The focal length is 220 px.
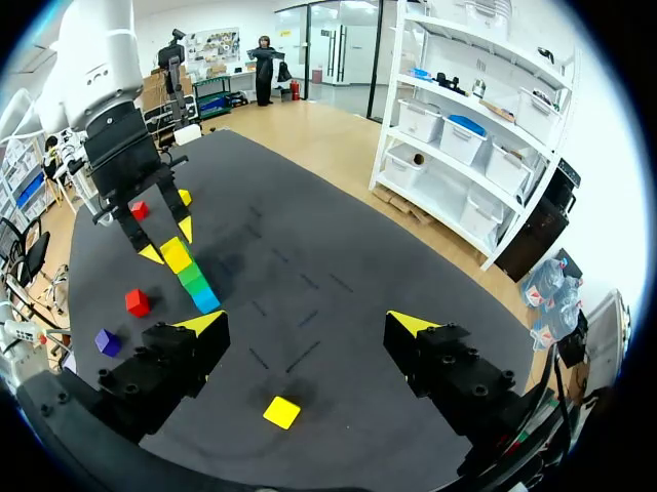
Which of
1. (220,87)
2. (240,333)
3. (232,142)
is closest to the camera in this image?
(240,333)

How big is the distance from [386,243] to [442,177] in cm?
160.3

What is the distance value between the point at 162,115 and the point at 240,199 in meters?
3.557

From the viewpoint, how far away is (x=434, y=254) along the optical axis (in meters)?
0.362

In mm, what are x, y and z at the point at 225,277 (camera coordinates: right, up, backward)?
(-140, -60, -317)

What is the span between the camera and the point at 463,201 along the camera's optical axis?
1.383m

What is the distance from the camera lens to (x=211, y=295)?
0.264 metres

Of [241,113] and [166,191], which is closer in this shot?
[166,191]

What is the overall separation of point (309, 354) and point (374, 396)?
0.101 metres

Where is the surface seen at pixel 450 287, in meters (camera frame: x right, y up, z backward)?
(0.233, -0.084, -0.316)

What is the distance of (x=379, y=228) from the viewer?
40.3 centimetres

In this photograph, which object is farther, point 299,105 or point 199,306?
point 299,105

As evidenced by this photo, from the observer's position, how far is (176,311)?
268 mm

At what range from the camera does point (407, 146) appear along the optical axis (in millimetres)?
1505

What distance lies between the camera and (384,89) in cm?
260.7

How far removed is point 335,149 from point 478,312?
2210mm

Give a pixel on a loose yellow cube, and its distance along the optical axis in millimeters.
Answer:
(280, 413), 182 millimeters

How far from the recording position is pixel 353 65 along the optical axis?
8.849 ft
